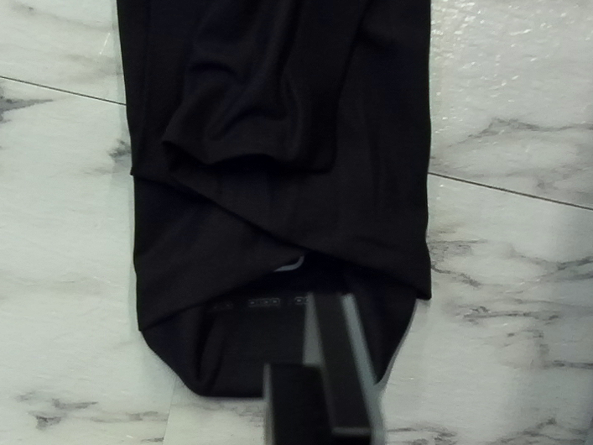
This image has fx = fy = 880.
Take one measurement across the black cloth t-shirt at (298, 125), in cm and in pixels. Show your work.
Real size ≈ 18.7 cm
Endpoints: (129, 125), (429, 125)
Size in the image = 429 - 129 = 300 px
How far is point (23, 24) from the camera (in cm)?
50.8
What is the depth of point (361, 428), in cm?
11.0
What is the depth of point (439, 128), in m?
0.569
